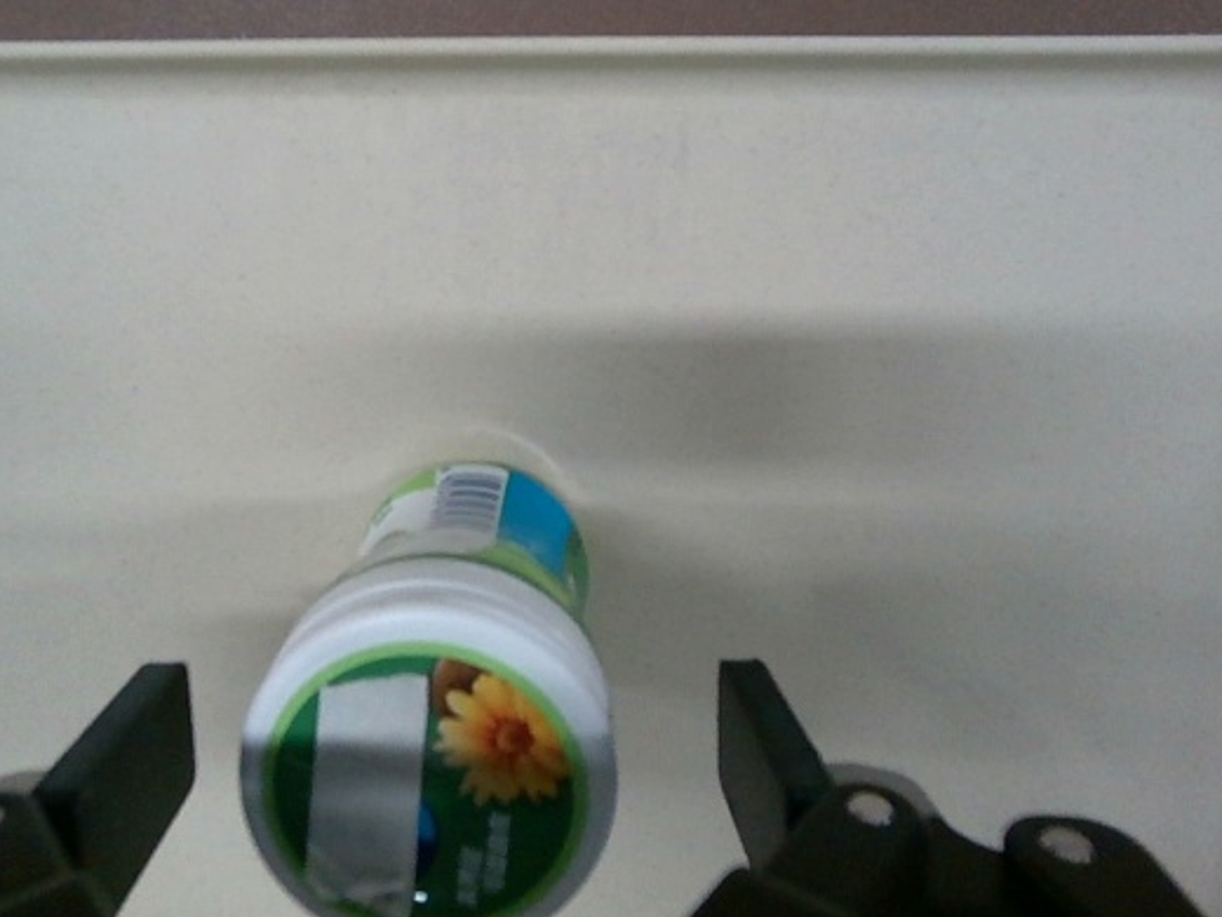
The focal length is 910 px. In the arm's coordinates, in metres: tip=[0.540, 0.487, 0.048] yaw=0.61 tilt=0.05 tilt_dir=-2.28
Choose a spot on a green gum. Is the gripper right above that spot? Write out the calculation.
Green gum: pixel (438, 760)
Spot straight below the gripper: (459, 669)
Offset right in the picture ~ 0.001 m
Offset up in the picture ~ 0.001 m
Picture right, in the arm's axes = (cos(yaw), sin(yaw)) = (cos(0.61), sin(0.61)) = (0.820, 0.573)
Picture up, in the arm's axes = (-sin(yaw), cos(yaw)) = (-0.573, 0.820)
Move = offset right * picture right + offset up * picture up = 0.001 * (0.820, 0.573) + 0.001 * (-0.573, 0.820) = (0.000, 0.001) m
New position = tip + move = (0.540, 0.487) + (0.000, 0.001) = (0.540, 0.488) m
Distance to move = sqrt(0.000**2 + 0.001**2) = 0.001 m
Lined up (within 0.02 m)? 0.001 < 0.02, so yes
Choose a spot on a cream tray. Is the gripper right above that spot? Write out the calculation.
Cream tray: pixel (106, 266)
Spot straight below the gripper: (459, 669)
Offset right in the picture ~ -0.083 m
Offset up in the picture ~ 0.069 m
Picture right, in the arm's axes = (cos(yaw), sin(yaw)) = (cos(0.61), sin(0.61)) = (0.820, 0.573)
Picture up, in the arm's axes = (-sin(yaw), cos(yaw)) = (-0.573, 0.820)
Move = offset right * picture right + offset up * picture up = -0.083 * (0.820, 0.573) + 0.069 * (-0.573, 0.820) = (-0.108, 0.009) m
New position = tip + move = (0.540, 0.487) + (-0.108, 0.009) = (0.432, 0.496) m
Distance to move = sqrt((-0.108)**2 + 0.009**2) = 0.108 m
Lined up (within 0.02 m)? 0.108 >= 0.02, so no
